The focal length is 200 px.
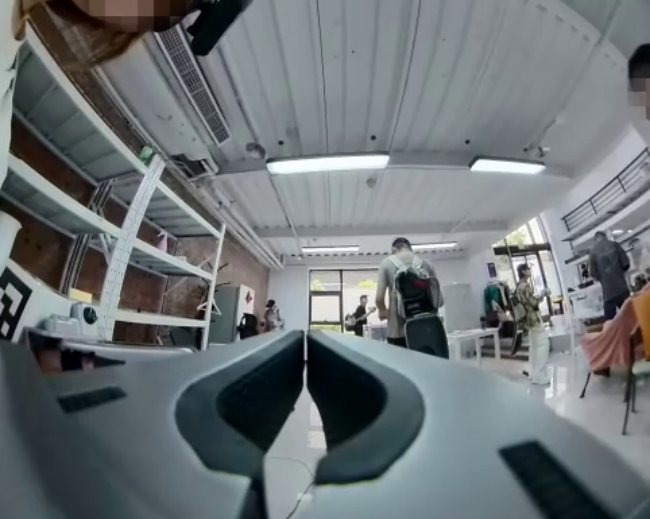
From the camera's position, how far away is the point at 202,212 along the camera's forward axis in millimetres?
2589

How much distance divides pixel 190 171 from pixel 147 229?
2.772 ft

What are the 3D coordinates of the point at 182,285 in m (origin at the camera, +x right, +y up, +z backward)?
(-1.763, -0.367, -2.210)

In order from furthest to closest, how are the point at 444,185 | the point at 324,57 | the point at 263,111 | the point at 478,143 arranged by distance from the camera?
the point at 444,185 > the point at 478,143 > the point at 263,111 > the point at 324,57

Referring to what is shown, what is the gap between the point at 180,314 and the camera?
214.3cm

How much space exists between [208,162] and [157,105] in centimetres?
89.2

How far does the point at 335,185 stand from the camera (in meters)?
2.81

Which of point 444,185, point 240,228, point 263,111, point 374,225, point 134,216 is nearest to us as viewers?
point 134,216

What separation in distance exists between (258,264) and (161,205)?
3.75 metres

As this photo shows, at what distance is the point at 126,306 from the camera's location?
138.0 cm

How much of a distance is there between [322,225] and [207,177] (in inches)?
95.76

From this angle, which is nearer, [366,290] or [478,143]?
[478,143]

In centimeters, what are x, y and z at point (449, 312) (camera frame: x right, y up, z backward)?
(326.2, -143.0, -498.9)

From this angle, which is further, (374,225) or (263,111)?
(374,225)

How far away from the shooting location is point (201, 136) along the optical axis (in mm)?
1554

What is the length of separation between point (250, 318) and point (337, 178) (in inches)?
84.53

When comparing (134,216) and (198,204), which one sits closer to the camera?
(134,216)

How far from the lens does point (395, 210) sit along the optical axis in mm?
3557

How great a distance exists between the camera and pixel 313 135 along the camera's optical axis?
1.94m

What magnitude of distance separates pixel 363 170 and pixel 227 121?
1771mm

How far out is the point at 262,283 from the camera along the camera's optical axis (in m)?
5.21

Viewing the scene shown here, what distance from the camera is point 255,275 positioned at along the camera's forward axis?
15.619ft

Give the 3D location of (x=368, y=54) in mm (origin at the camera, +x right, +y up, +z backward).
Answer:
(396, 1592, -1132)
